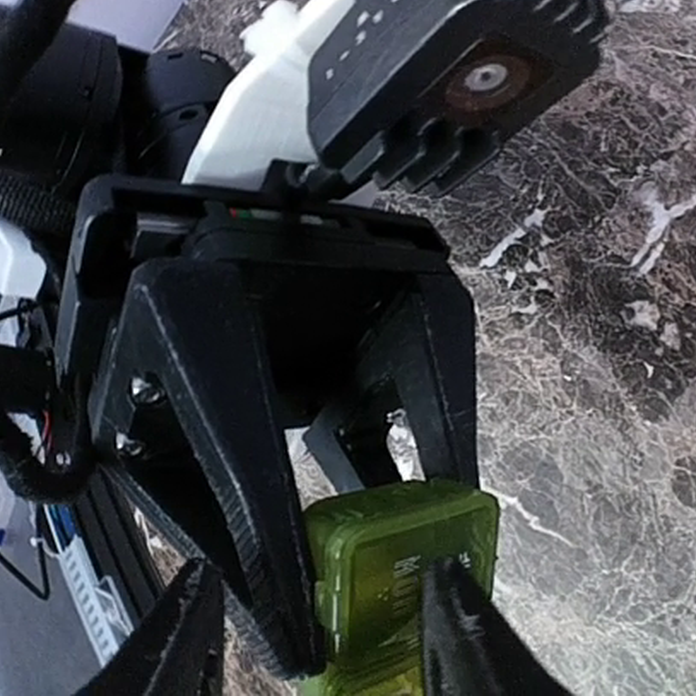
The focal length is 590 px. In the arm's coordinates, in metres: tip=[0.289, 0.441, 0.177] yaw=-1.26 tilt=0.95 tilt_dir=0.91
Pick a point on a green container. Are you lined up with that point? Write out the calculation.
Green container: pixel (375, 537)
Going straight down, the gripper lands at: (321, 584)
Gap right in the image ≈ 0.010 m
Gap up in the image ≈ 0.008 m
Image right, in the arm's axes = (cos(yaw), sin(yaw)) = (cos(-1.26), sin(-1.26)) = (0.306, -0.952)
Image up, in the arm's axes = (-sin(yaw), cos(yaw)) = (0.952, 0.306)
Move = gap right × image right + gap up × image up = 0.010 × (0.306, -0.952) + 0.008 × (0.952, 0.306) = (0.011, -0.007) m
Target = tip + move = (0.289, 0.441) + (0.011, -0.007) = (0.300, 0.434) m
Distance to move = √(0.011² + (-0.007)²) = 0.013 m
Lined up (within 0.02 m)? 0.013 < 0.02, so yes
